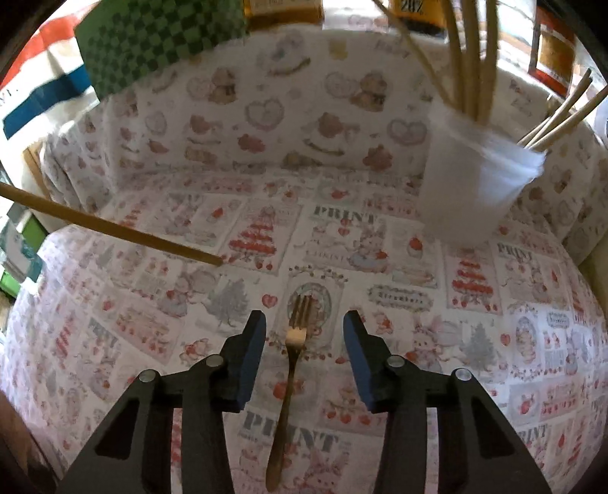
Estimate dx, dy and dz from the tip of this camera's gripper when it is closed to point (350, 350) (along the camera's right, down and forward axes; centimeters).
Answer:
(2.0, 0.6, -3.2)

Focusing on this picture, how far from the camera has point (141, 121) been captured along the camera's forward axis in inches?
7.61

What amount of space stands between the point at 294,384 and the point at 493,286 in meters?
0.16

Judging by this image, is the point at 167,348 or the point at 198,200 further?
the point at 198,200

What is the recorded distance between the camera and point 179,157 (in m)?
0.24

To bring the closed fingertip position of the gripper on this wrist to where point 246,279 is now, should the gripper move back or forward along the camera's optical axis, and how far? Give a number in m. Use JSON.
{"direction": "forward", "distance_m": 0.033}

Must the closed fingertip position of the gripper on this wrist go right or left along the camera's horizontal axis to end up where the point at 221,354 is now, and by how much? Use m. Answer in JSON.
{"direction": "left", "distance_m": 0.033}

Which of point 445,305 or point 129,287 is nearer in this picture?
point 445,305

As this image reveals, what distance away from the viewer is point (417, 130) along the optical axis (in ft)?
0.56

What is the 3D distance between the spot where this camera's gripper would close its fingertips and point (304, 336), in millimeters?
10

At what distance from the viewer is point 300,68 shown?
146mm

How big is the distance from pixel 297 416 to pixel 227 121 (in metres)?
0.25

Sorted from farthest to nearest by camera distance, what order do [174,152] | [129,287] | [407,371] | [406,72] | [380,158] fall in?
[174,152]
[380,158]
[129,287]
[406,72]
[407,371]

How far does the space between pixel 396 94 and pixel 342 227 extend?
125 mm

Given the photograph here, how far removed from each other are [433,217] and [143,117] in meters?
0.32

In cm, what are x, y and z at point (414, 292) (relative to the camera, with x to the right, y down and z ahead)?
(7.5, 2.4, 14.5)

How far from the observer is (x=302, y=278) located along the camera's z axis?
0.16 meters

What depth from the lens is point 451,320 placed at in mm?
130

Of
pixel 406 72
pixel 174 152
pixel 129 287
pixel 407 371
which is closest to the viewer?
pixel 407 371

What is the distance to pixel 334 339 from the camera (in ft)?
0.43

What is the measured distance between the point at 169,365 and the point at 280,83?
23.6cm

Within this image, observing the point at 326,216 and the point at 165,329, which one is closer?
the point at 165,329

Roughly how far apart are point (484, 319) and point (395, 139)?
6.74 inches

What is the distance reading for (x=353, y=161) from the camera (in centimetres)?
21.7

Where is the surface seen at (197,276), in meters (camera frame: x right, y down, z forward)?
(-0.082, 0.016, 0.166)

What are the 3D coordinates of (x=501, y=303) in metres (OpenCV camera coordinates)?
(0.153, 0.036, 0.130)

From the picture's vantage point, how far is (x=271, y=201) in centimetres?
20.8
